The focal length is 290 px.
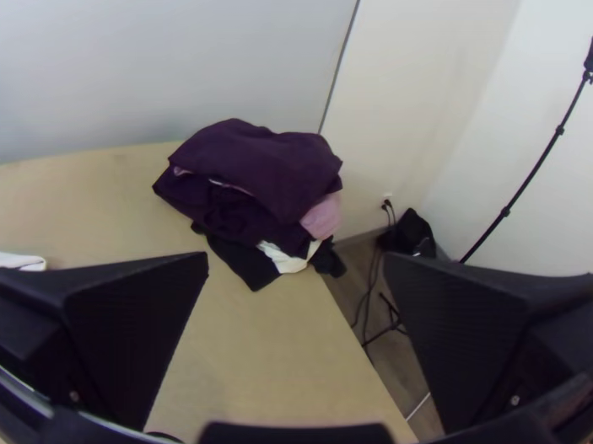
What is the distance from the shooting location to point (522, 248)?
1.165 m

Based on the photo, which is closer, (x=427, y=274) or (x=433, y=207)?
(x=427, y=274)

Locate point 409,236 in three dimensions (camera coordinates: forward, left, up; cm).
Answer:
(166.2, -68.0, -9.9)

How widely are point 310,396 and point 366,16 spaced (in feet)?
2.866

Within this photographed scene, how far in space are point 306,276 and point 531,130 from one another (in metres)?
1.316

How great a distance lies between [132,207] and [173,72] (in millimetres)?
330

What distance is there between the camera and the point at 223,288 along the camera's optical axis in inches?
16.25

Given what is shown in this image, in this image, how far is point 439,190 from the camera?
5.198 ft

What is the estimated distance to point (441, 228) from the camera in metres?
1.646

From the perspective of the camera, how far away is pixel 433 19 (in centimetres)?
72.3

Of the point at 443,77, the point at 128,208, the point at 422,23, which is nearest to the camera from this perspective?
the point at 128,208

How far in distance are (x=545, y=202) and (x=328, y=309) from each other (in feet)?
4.242

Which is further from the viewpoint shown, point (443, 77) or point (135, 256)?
point (443, 77)

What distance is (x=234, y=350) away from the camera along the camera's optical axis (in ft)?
1.158

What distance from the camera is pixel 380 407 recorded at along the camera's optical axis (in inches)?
12.94

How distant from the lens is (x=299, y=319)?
406 millimetres

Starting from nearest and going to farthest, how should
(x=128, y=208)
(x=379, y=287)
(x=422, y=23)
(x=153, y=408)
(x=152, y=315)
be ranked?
(x=152, y=315) → (x=153, y=408) → (x=128, y=208) → (x=422, y=23) → (x=379, y=287)

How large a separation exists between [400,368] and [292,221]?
1.209 m

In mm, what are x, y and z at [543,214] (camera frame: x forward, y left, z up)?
(1027, -1195, -10)

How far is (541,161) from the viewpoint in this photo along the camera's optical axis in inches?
23.03

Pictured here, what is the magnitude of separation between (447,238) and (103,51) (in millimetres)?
1863

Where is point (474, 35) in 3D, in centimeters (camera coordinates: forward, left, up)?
(84.4, -74.7, 74.5)

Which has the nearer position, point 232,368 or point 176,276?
point 176,276
